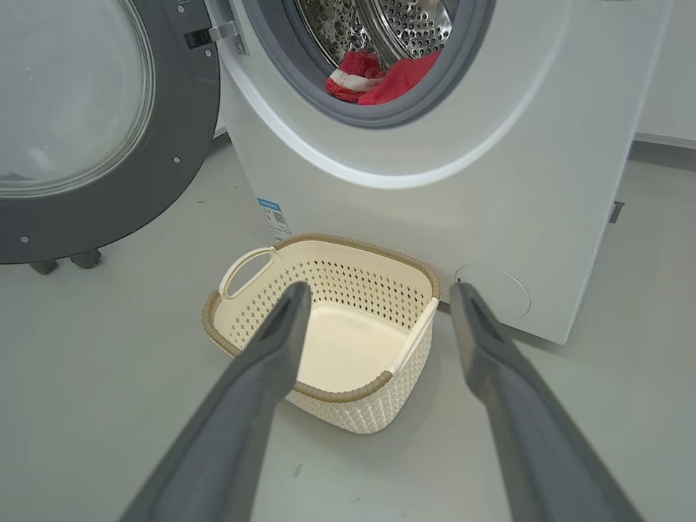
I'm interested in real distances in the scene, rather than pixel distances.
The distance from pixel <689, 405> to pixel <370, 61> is sixty centimetres.
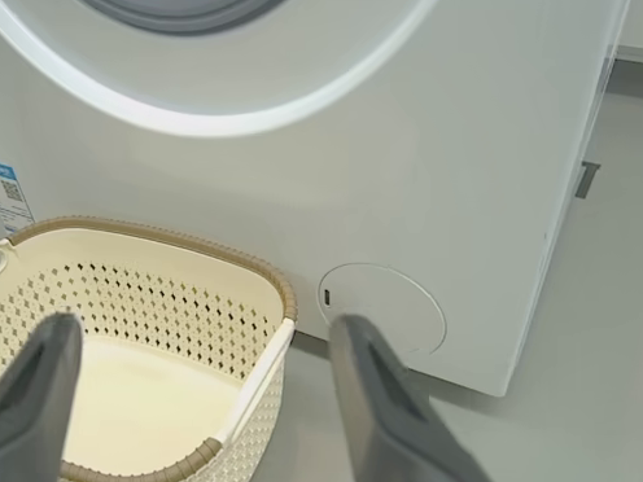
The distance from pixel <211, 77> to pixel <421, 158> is seventeen centimetres.
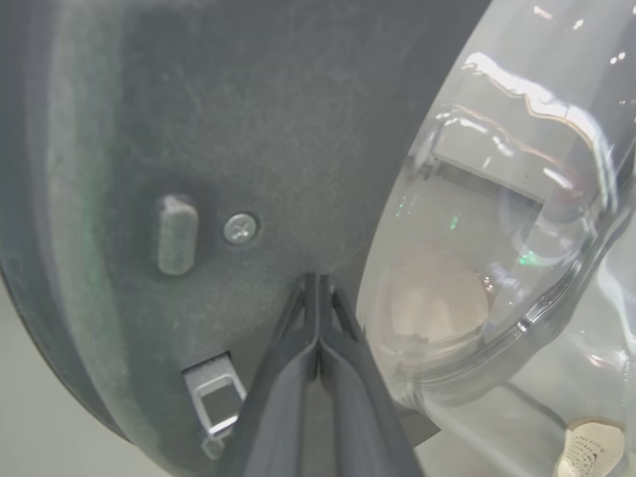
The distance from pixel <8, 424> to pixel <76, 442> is ten centimetres.
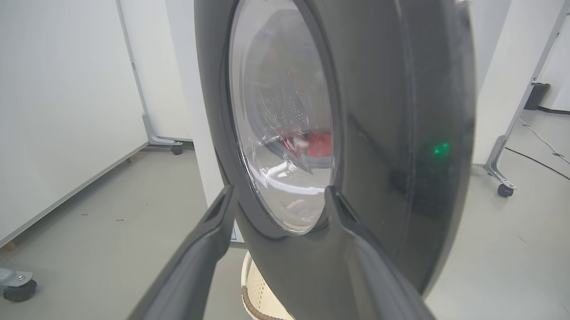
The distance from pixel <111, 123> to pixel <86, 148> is fifteen centimetres.
